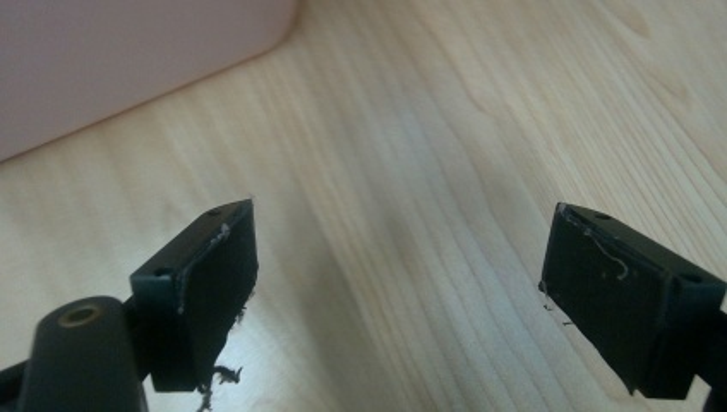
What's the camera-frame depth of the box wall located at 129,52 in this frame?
About 5.5 inches.
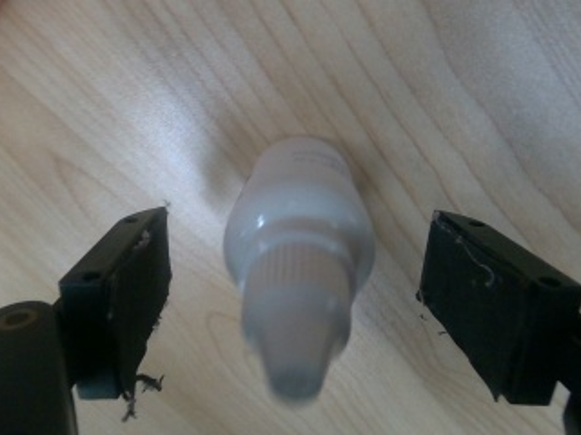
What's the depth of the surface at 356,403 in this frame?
About 6.3 inches.
